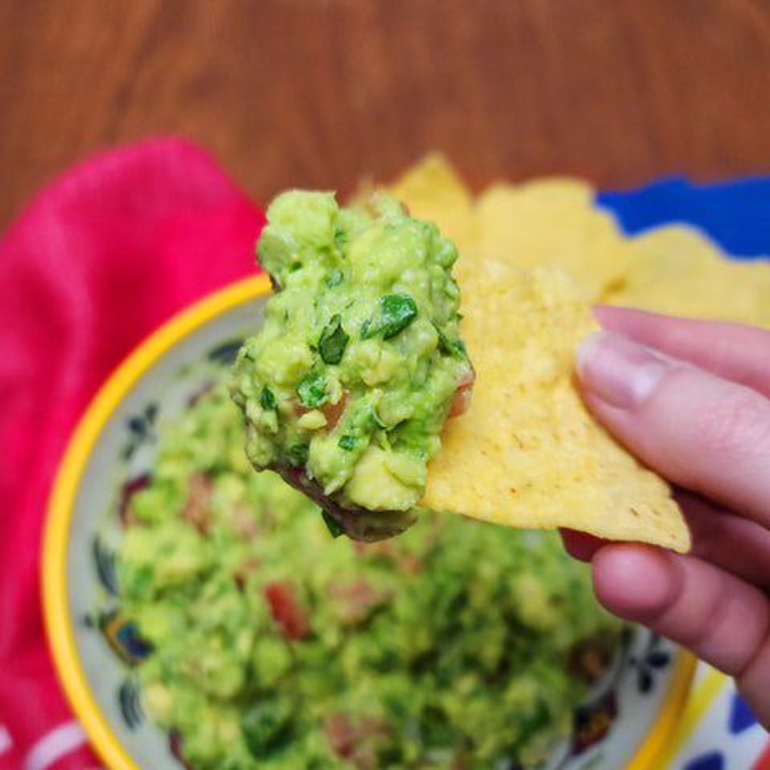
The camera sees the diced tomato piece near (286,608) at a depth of 9.3 inches.
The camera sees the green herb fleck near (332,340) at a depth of 7.2 inches.
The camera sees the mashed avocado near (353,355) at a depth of 7.2 inches.
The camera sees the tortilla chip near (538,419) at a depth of 8.4 inches.
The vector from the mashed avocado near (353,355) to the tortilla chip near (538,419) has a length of 1.7 inches.
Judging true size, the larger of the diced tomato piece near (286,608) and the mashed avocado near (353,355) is the mashed avocado.
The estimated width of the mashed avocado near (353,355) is 1.2 inches.
